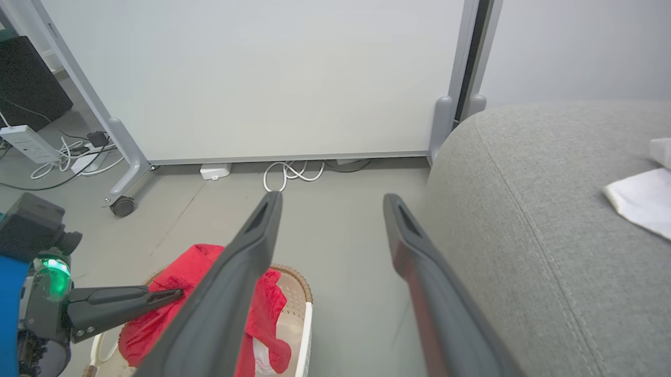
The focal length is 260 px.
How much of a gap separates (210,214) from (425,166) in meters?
0.663

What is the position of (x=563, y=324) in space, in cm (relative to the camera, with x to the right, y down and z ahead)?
(15.2, 9.1, 15.8)

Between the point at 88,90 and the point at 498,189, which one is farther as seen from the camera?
the point at 88,90

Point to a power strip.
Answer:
(28, 143)

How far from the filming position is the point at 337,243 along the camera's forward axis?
2.046 ft

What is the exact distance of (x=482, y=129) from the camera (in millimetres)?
336

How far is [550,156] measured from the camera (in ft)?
0.820

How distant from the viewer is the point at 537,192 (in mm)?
228

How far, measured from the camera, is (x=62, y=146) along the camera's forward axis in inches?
45.85

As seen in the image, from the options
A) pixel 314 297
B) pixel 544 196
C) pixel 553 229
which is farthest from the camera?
pixel 314 297

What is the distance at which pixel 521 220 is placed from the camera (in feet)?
0.722

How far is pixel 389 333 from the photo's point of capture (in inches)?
18.20

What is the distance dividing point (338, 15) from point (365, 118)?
247mm

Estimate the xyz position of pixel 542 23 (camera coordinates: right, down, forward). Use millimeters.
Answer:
(438, -340, 500)

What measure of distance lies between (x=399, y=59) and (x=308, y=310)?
0.548m

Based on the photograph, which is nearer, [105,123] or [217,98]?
[217,98]

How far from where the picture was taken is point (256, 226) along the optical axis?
8.7 centimetres

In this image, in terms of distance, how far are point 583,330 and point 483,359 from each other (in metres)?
0.169

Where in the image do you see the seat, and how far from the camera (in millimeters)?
(524, 220), 218 millimeters
